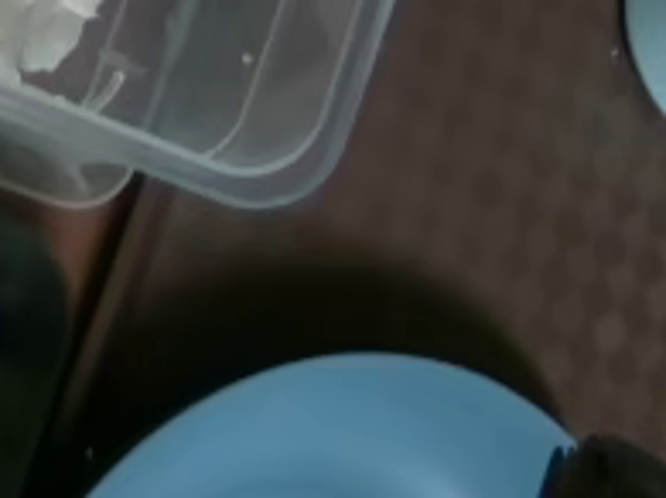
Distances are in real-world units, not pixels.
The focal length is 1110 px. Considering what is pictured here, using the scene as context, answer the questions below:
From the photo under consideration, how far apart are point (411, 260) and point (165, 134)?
0.107 metres

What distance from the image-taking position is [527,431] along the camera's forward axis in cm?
34.0

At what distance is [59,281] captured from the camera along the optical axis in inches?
11.68

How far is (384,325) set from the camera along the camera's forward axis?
0.358 metres

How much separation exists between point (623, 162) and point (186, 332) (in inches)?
6.71

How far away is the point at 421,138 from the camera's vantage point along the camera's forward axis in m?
0.365

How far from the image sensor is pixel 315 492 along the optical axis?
33.6 cm

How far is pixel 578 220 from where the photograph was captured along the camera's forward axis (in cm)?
39.8

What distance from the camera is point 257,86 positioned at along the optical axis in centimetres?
24.4

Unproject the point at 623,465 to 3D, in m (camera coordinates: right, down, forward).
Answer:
(0.021, 0.016, 0.094)

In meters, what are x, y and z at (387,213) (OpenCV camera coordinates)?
(0.015, -0.012, 0.358)

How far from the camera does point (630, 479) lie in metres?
0.093

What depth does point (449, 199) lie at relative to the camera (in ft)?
1.216

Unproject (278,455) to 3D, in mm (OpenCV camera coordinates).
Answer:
(-17, 56, 321)
